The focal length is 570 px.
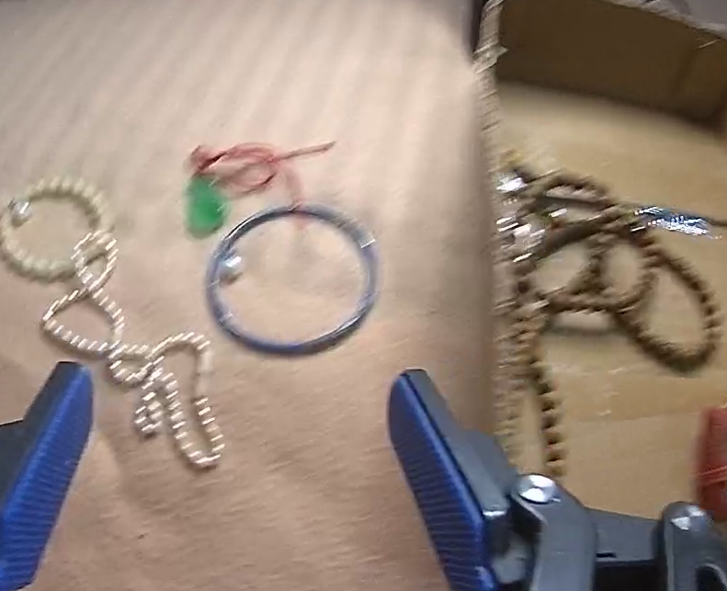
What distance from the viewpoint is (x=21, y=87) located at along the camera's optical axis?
0.284m

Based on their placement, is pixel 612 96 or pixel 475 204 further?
pixel 612 96

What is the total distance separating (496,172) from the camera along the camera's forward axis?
0.615 feet

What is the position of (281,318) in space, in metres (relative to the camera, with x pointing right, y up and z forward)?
(-0.033, -0.009, 0.228)

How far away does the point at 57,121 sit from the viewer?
10.69 inches

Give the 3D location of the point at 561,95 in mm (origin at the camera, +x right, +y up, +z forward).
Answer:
(114, 105, 287)

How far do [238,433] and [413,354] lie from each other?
0.074 m

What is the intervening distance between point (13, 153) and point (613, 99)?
34.2 centimetres

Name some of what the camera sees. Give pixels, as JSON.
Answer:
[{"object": "brown bead string", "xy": [597, 266]}, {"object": "thin bead necklace", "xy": [138, 367]}]

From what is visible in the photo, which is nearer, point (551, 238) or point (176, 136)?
point (551, 238)

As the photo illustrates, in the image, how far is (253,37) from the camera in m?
0.309

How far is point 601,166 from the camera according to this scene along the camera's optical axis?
26.6cm

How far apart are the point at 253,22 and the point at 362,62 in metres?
0.077

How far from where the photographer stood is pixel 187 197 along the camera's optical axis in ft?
0.830

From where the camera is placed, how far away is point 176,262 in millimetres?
237

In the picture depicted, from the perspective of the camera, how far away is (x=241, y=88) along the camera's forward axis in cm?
28.7

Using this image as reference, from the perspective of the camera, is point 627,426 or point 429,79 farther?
point 429,79

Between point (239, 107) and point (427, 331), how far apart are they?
15.4cm
